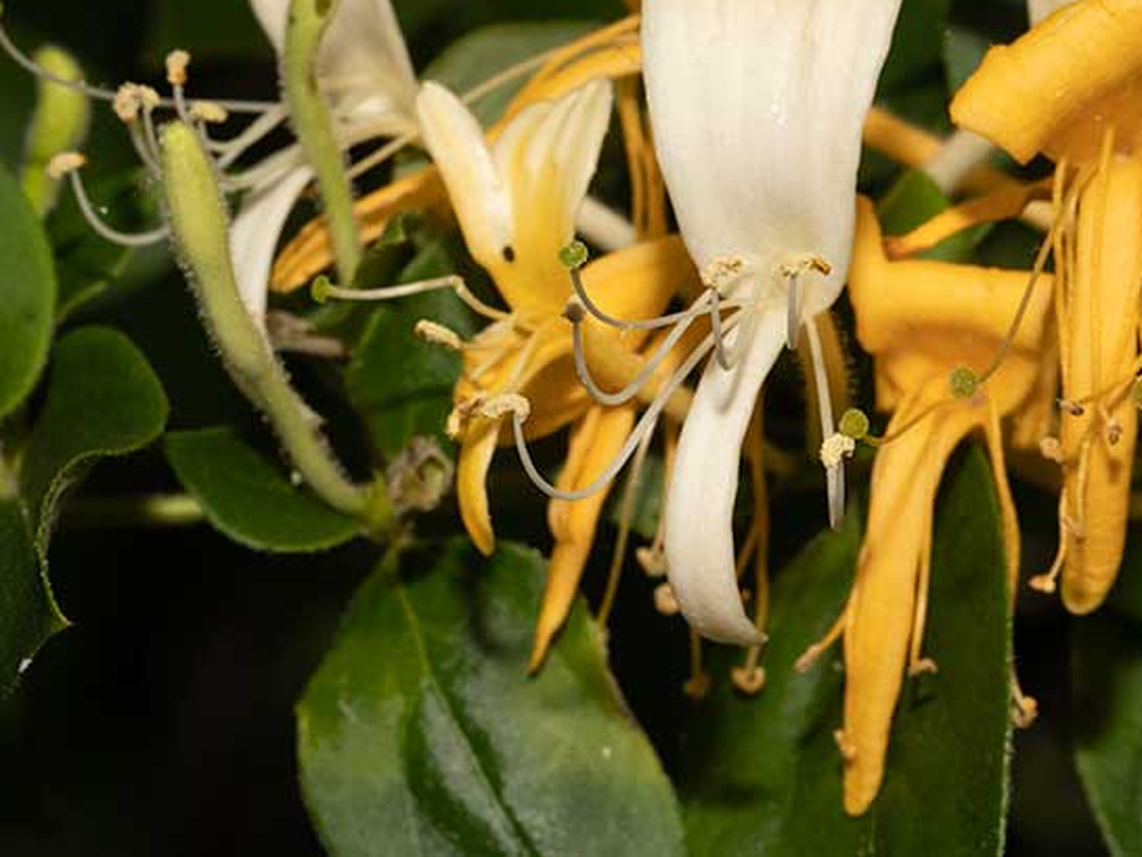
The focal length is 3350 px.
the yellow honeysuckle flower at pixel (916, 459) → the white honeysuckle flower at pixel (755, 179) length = 18 mm
